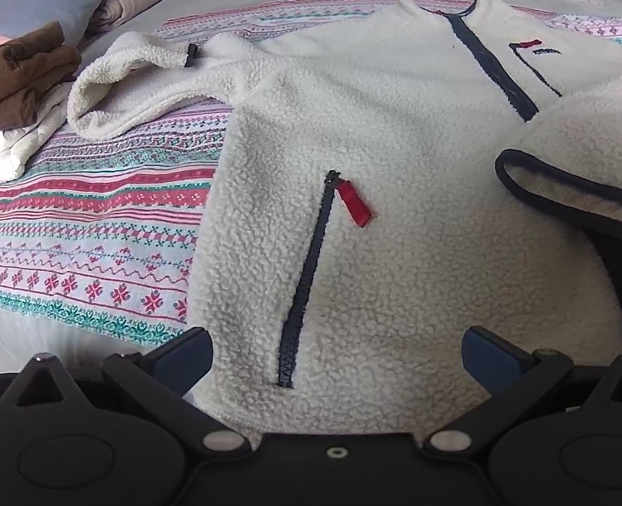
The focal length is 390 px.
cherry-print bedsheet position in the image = not visible
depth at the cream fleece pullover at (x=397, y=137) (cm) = 27.4
